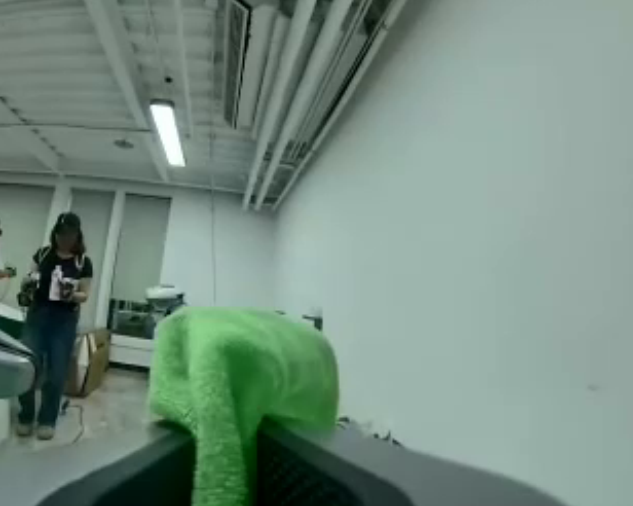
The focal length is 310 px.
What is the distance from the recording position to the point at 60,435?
1.41 meters

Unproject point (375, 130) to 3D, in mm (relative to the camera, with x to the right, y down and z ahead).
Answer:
(323, -637, 1627)

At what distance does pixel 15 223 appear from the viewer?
2.92 meters

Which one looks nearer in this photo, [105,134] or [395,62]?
[395,62]

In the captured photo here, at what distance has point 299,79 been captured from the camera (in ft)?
6.02

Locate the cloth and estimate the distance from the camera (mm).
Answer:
(220, 467), 81 mm

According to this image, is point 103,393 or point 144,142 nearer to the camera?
point 103,393

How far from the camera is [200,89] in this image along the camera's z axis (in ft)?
7.48

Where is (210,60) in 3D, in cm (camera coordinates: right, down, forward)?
(-70.0, -142.4, 198.2)

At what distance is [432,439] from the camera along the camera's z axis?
0.88 metres

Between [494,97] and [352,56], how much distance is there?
1110 millimetres

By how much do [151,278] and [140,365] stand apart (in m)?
1.16

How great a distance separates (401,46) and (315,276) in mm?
1528

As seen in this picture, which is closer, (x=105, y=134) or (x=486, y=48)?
(x=486, y=48)

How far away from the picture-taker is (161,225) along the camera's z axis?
12.283ft

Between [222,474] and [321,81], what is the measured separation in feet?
7.14

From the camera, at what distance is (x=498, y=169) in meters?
0.84

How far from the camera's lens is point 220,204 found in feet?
13.13
